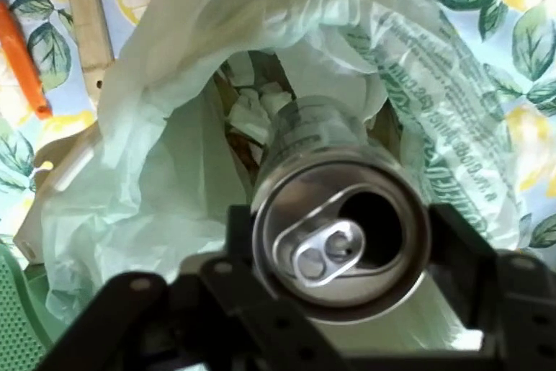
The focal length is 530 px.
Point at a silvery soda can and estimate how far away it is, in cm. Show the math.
Location: (341, 229)
Edges: (256, 194), (430, 232)
Apparent span = √((430 − 256)² + (232 − 194)²) = 178 px
Actual span ≈ 5.3 cm
Depth = focal length × actual span / apparent span = 530 × 5.3 / 178 = 15.8 cm
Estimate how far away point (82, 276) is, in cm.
24.5
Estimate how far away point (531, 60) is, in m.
0.420
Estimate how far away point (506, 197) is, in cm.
24.3
